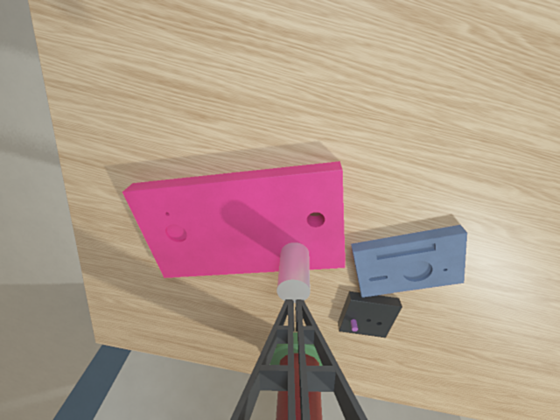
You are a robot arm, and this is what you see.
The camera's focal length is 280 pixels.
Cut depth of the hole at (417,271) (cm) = 0.4
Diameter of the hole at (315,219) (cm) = 1.7
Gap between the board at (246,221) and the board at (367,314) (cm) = 5.7
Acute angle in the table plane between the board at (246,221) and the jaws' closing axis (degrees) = 7
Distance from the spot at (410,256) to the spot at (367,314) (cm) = 9.8
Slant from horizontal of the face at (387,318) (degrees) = 0
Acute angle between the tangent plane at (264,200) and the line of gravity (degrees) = 90
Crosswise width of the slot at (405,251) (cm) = 1.0
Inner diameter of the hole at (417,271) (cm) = 3.0
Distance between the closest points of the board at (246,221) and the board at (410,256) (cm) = 0.9
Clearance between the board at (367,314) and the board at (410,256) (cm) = 0.7
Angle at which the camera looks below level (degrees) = 58
